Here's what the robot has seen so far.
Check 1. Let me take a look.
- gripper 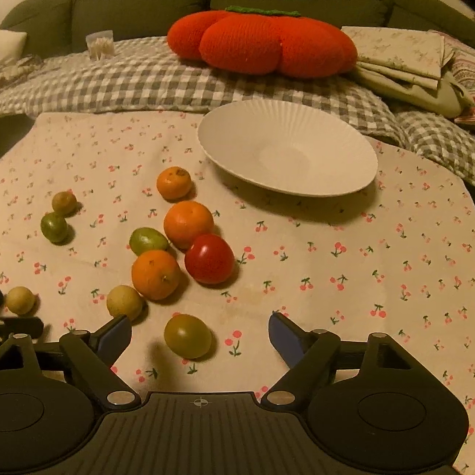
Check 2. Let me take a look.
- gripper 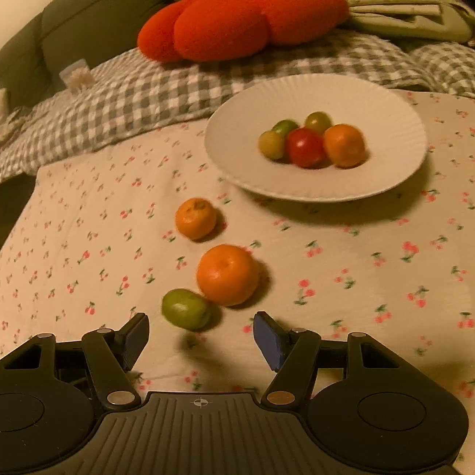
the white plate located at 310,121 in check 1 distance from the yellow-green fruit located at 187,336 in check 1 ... 322 mm
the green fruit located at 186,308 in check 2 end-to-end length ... 37 mm
